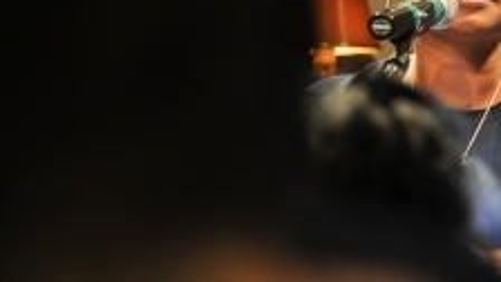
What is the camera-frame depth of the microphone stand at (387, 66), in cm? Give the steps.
Edge pixels: (357, 81), (409, 34)
Physical span across the view ≈ 7.7 cm
Span in the image = √((409 - 357)² + (81 - 34)²) = 70 px
Focal length ≈ 5960 px
Depth = focal length · physical span / span in the image = 5960 · 7.7 / 70 = 655.6 cm
